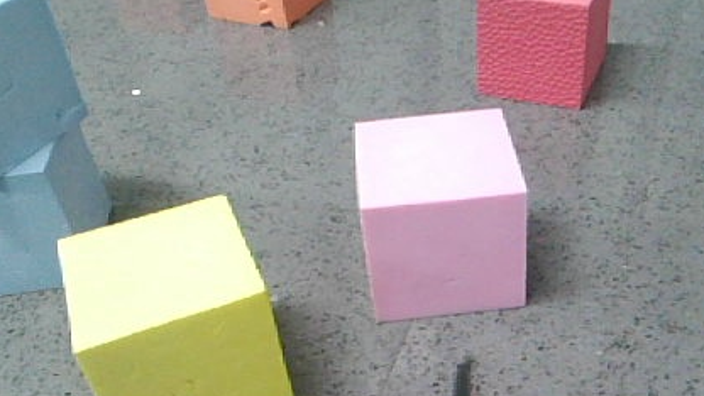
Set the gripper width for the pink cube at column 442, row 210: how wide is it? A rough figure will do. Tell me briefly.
Somewhere near 6 centimetres.
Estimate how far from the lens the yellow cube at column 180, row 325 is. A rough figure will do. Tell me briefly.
Somewhere near 26 centimetres.
